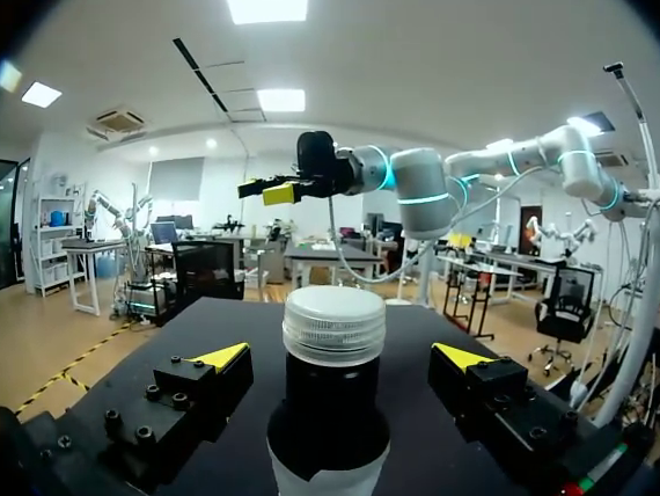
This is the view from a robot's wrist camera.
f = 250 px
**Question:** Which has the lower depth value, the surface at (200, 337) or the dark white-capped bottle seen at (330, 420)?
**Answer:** the dark white-capped bottle seen at (330, 420)

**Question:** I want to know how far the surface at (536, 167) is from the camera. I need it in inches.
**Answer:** 18.0 inches

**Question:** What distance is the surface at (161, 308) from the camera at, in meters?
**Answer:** 1.869 meters

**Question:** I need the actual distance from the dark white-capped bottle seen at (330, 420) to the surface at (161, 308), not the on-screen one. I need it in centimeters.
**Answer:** 244.9 centimeters

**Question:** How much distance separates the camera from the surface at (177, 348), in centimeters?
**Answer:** 35.8 centimeters

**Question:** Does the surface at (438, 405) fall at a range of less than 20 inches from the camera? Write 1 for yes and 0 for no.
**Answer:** 1

